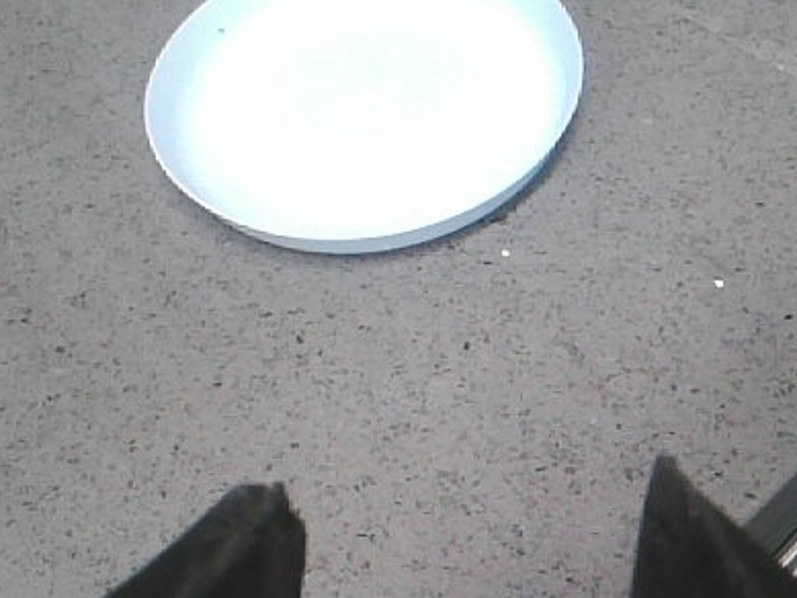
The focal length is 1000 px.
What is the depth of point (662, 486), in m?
0.123
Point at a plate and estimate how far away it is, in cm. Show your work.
Pixel: (359, 97)
Endpoints: (145, 120), (581, 72)
Apparent span = √((581 - 145)² + (120 - 72)²) = 439 px
Real span ≈ 18.0 cm
Depth = focal length · real span / apparent span = 1000 · 18.0 / 439 = 41.0 cm
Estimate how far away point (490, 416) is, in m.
0.344
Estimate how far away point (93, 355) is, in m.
0.371
